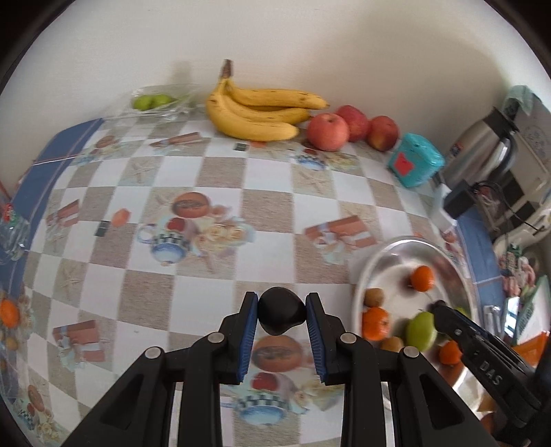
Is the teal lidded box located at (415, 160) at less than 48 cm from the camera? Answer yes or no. Yes.
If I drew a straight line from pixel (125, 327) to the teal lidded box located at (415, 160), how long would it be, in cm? Approximately 48.3 cm.
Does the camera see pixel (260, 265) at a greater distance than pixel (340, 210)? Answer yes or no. No.
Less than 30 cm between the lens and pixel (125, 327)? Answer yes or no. Yes.
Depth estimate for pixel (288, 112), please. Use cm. Approximately 32.4 cm.
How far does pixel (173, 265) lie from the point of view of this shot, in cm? Approximately 21.1 cm.
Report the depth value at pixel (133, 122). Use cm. Approximately 32.0 cm.
